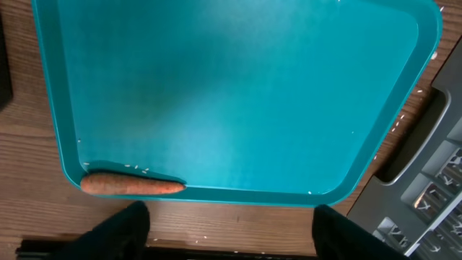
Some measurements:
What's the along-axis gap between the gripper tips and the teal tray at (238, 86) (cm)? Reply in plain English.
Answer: The approach depth from the fingertips to the teal tray at (238, 86) is about 19.6 centimeters.
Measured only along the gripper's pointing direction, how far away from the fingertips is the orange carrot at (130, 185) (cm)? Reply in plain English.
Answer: The remaining forward travel before the fingers are even with the orange carrot at (130, 185) is 16.8 centimeters.
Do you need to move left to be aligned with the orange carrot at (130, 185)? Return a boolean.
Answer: True
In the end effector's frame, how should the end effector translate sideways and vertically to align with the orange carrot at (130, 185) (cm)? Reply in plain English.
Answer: The in-plane displacement from the gripper axis to the orange carrot at (130, 185) amounts to 13.0 centimeters to the left and 12.4 centimeters down.
